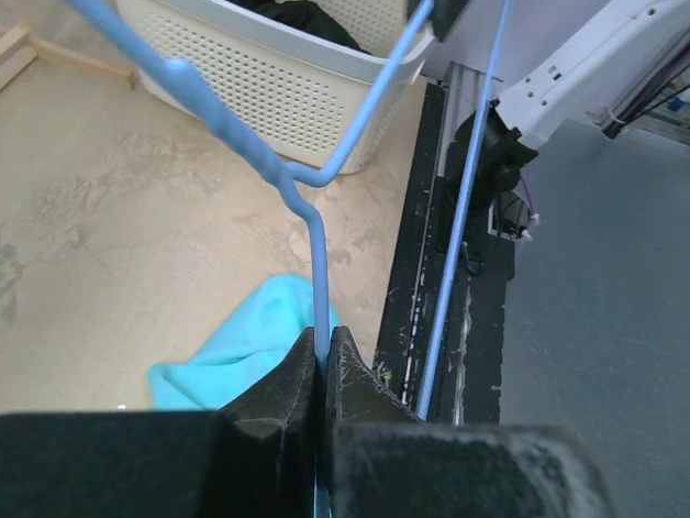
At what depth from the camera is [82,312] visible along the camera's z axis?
17.28 inches

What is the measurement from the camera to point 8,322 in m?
0.421

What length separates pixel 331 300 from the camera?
0.500 meters

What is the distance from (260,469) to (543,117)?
482mm

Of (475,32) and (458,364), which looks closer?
(458,364)

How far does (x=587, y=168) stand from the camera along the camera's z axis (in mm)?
698

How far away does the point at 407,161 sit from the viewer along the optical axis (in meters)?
0.631

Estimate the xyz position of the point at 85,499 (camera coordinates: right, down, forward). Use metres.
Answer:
(-0.018, 0.016, 0.029)

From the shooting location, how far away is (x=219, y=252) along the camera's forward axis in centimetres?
50.2

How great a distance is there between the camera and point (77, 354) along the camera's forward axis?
419mm

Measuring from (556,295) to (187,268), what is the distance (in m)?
0.466

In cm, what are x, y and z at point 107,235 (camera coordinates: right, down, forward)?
(-26.9, -2.6, 48.4)

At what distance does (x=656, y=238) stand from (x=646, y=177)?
13.1 cm

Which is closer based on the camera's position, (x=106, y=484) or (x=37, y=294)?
(x=106, y=484)

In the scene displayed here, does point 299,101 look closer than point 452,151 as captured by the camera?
Yes

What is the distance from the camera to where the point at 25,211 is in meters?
0.479

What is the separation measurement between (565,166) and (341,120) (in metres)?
0.413

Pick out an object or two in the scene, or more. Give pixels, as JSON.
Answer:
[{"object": "hook", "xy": [314, 250]}]
